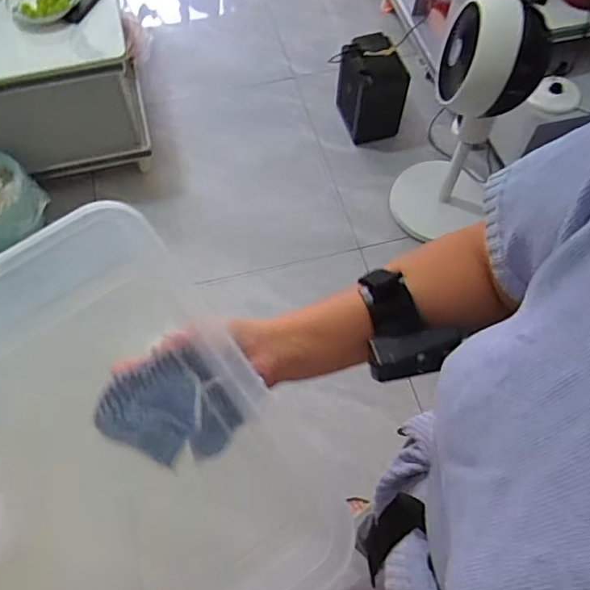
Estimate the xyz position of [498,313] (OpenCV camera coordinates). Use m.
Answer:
(0.156, 0.015, 0.424)

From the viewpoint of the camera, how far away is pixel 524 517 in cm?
26.9

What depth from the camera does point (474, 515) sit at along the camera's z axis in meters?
0.31

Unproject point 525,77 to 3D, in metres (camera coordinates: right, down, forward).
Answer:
(0.500, -0.473, 1.220)

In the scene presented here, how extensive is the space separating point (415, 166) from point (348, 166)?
0.718 ft

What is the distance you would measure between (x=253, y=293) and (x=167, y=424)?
126.0 cm

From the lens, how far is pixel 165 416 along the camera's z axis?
42.4 cm

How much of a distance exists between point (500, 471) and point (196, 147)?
74.16 inches

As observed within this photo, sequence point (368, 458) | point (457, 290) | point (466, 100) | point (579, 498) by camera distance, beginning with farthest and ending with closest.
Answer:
point (368, 458)
point (466, 100)
point (457, 290)
point (579, 498)

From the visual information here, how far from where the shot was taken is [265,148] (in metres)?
1.99

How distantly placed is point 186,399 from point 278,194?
5.343ft

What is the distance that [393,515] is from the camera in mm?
485

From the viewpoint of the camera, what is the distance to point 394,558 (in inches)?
19.10

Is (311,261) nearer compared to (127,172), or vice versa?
(311,261)

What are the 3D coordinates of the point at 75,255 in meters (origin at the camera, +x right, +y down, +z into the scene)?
(-0.174, -0.031, 0.421)

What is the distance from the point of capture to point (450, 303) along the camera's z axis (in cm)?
42.8

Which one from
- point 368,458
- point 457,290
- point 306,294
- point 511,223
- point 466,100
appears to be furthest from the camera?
point 306,294

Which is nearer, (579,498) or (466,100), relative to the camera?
(579,498)

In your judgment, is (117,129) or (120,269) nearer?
(120,269)

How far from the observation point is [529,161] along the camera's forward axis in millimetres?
379

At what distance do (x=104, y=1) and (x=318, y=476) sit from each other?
5.258 ft

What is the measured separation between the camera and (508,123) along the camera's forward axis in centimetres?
147.8

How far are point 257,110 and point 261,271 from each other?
0.72 m
